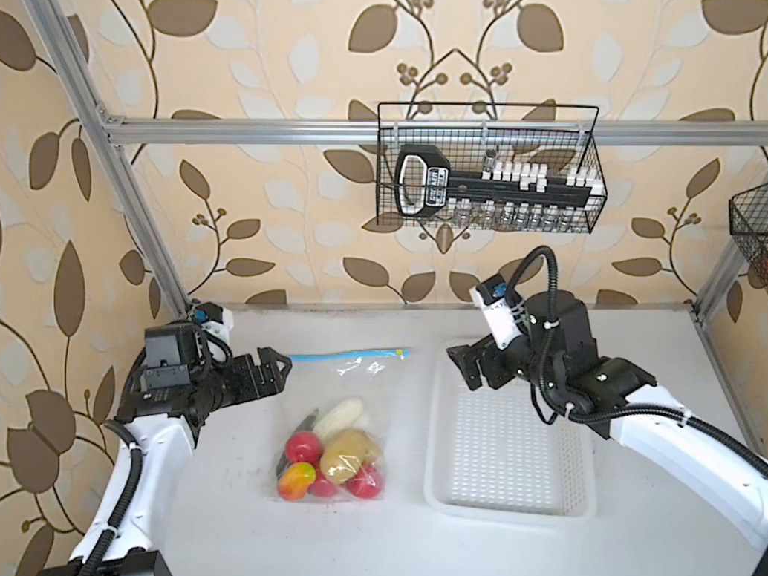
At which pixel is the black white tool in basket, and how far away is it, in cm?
(425, 183), 84.9 cm
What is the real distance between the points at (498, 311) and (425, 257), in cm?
47.7
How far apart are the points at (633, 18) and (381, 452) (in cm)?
79.8
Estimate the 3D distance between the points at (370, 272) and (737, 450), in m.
0.839
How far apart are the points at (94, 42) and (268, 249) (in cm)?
43.6
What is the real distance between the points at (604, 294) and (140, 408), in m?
0.996
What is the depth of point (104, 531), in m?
0.441
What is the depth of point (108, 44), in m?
0.848
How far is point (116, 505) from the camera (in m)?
0.464
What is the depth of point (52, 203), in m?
0.844
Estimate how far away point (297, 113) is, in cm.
92.3
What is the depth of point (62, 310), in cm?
84.9
